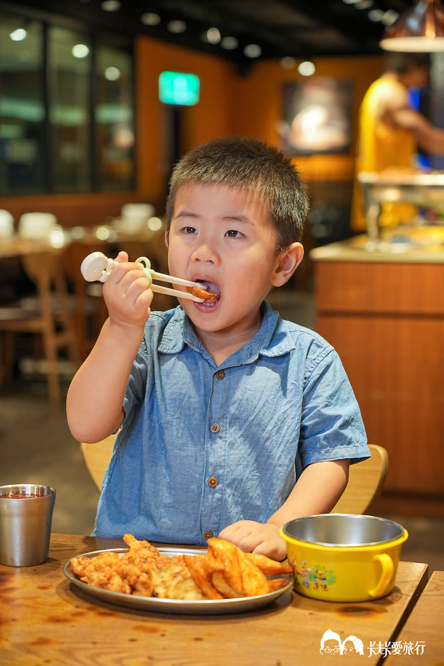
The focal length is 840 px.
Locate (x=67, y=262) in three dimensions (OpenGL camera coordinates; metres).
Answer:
(-1.07, 0.49, -5.80)

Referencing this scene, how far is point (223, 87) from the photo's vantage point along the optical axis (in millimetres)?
14047

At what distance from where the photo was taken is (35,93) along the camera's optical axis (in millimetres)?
8578

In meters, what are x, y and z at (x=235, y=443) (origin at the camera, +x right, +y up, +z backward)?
(0.02, -0.16, -1.24)

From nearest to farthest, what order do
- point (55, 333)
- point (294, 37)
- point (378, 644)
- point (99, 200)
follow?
point (378, 644), point (55, 333), point (99, 200), point (294, 37)

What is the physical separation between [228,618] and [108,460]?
0.69m

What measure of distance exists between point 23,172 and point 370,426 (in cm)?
585

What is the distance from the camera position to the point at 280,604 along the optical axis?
0.90m

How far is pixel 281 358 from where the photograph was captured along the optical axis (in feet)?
4.25

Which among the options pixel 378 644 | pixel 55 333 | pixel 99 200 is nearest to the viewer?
pixel 378 644

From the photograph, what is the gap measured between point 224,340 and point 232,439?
173 mm

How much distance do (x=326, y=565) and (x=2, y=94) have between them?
25.8ft

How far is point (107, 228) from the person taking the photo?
7.67 metres

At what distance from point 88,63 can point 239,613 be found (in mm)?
9629

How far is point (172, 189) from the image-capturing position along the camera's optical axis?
133 cm

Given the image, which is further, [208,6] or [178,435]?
[208,6]

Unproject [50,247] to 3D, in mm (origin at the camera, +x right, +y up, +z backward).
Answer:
(-1171, 586, -5746)

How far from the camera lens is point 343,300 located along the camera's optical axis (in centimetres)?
355

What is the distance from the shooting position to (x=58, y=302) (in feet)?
20.2

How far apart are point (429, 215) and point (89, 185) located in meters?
6.00

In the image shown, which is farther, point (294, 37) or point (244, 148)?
point (294, 37)

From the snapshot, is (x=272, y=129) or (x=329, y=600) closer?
(x=329, y=600)

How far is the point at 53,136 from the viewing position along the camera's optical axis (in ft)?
29.3
